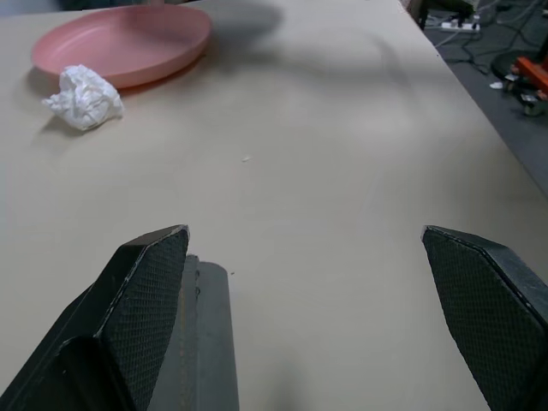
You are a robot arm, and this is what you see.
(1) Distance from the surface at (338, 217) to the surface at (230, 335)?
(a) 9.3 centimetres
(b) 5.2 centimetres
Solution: a
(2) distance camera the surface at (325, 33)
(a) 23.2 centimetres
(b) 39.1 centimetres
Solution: b
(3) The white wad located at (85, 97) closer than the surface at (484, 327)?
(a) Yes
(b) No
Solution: b
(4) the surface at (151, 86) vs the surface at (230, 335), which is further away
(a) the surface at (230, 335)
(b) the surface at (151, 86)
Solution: b
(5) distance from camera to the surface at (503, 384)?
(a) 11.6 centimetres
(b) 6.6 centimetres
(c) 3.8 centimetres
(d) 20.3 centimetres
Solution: b
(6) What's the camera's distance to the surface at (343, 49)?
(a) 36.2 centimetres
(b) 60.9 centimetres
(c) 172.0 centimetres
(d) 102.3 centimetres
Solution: a
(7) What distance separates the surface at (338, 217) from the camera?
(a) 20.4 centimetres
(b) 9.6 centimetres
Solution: a
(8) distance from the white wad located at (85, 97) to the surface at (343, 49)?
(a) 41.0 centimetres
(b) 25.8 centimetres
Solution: b
